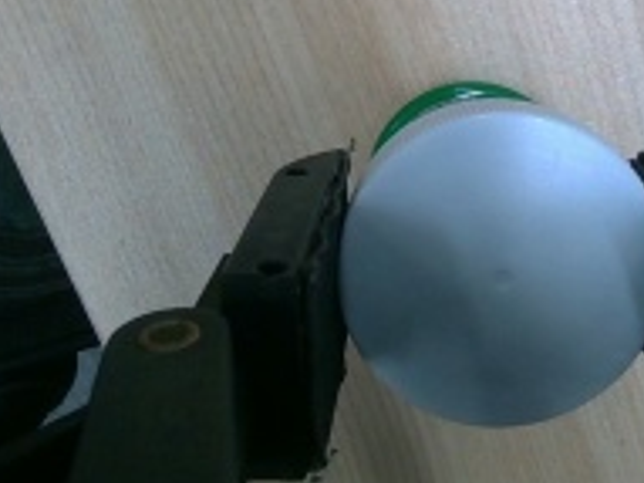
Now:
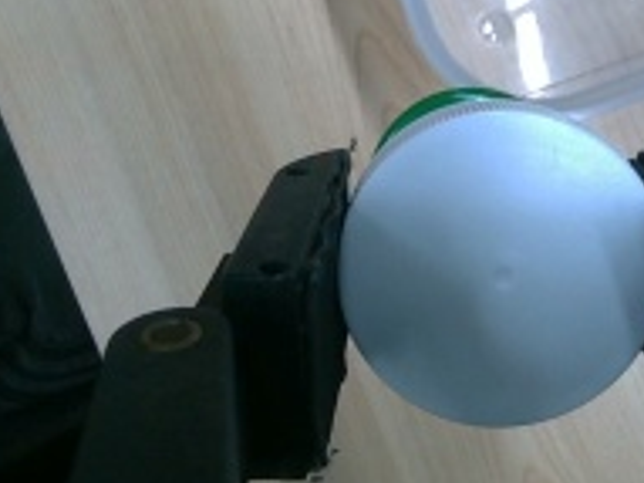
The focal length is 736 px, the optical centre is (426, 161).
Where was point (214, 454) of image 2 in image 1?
on the gripper
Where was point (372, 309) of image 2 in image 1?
moved
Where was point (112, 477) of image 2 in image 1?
on the gripper
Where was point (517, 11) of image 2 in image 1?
out of view
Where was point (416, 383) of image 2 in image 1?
moved
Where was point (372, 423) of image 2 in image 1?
hidden
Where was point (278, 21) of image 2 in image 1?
out of view
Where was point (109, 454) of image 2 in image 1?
on the gripper
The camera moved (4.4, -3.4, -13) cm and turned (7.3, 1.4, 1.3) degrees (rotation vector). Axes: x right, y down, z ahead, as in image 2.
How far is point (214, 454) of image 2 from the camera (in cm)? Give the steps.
In image 1: it moves with the camera, so can't triangulate
Estimated depth ~ 5.4 cm
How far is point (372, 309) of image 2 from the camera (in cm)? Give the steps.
In image 1: it moved, so can't triangulate
Estimated depth ~ 8.4 cm
